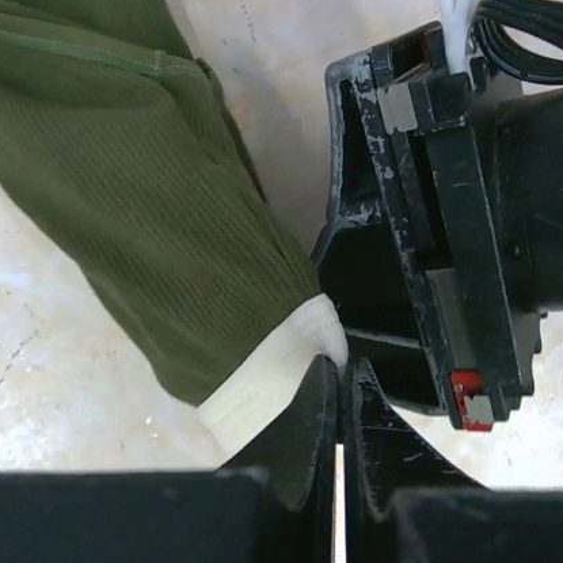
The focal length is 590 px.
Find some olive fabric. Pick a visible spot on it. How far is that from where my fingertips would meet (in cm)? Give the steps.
Where the fingertips would meet: pixel (342, 372), depth ≈ 14.9 cm
Olive fabric: pixel (50, 45), depth ≈ 19.2 cm
Forward = object depth - fingertip depth = 19.2 - 14.9 = 4.3 cm
Right of the fingertips ≈ -9.6 cm
Down from the fingertips ≈ -10.2 cm
Total distance = √(forward² + right² + down²) = √(4.3² + (-9.6)² + (-10.2)²) = 14.7 cm
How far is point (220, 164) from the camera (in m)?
0.187
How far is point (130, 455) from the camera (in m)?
0.229
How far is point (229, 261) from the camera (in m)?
0.171
